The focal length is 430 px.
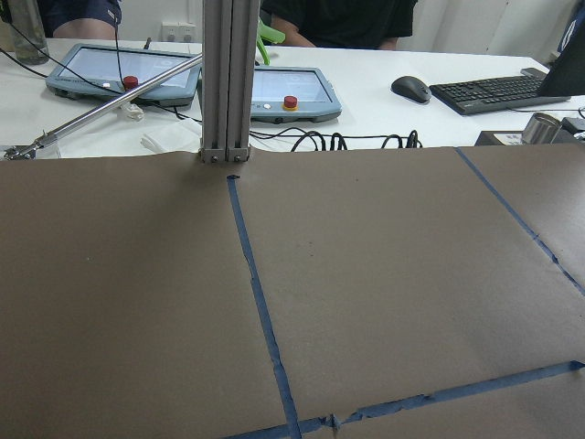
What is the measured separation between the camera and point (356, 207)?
578 mm

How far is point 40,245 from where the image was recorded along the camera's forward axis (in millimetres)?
454

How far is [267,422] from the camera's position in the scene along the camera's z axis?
352mm

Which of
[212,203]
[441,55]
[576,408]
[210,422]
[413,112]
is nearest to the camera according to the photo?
[210,422]

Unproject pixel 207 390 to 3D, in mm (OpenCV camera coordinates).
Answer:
(-74, 144, 365)

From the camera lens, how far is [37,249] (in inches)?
17.68

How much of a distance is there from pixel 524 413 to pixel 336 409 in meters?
0.177

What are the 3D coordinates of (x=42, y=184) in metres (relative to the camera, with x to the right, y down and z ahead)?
(-0.309, -0.046, 0.523)

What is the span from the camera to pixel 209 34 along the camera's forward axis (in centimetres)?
47.8

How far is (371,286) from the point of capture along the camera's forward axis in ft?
1.566

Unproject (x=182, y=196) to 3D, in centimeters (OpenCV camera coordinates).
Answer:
(-14.1, -3.3, 54.2)

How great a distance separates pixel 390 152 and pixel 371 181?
0.096 m

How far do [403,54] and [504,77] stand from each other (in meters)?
0.313

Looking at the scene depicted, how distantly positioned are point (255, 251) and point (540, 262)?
36.7 cm

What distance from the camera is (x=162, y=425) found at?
0.339 m

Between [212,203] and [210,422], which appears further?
[212,203]

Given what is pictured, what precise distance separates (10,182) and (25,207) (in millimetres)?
52

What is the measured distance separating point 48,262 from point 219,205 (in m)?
0.199

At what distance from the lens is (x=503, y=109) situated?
112.0cm

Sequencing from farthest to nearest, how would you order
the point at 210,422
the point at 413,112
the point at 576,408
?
the point at 413,112, the point at 576,408, the point at 210,422

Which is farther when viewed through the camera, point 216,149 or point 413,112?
point 413,112

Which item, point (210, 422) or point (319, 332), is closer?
point (210, 422)

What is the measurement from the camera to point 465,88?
3.758ft
